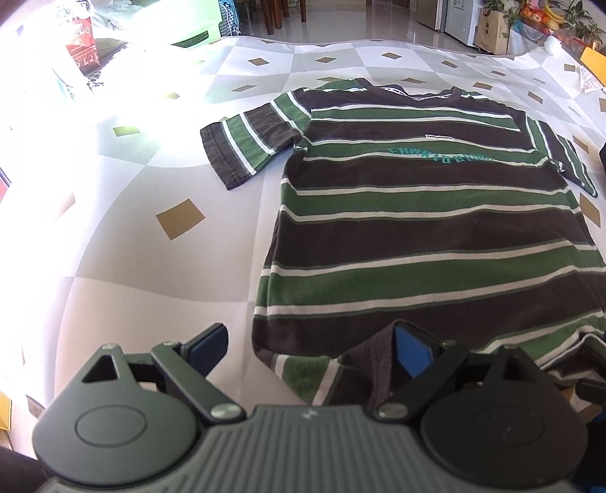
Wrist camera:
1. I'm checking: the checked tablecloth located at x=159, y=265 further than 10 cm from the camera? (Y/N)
Y.
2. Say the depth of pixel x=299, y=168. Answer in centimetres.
25.6 cm.
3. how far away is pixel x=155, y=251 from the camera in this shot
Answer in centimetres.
22.7 cm.
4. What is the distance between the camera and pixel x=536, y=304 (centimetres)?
16.8 cm.
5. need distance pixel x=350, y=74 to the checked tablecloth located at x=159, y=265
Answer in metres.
0.501 m.
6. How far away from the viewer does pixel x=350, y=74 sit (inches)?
18.6 in.
